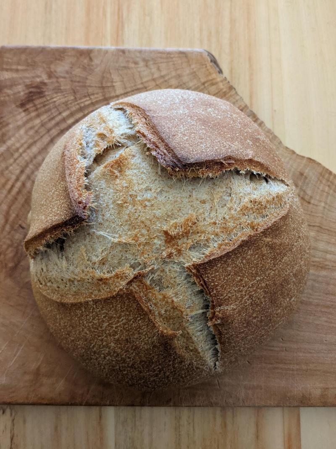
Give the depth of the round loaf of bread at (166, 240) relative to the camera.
Looks like 39.7 centimeters.
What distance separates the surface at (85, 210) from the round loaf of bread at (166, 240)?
About 6.2 centimeters, straight-line.
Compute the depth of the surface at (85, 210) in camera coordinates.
Estimated at 40.4 centimeters.
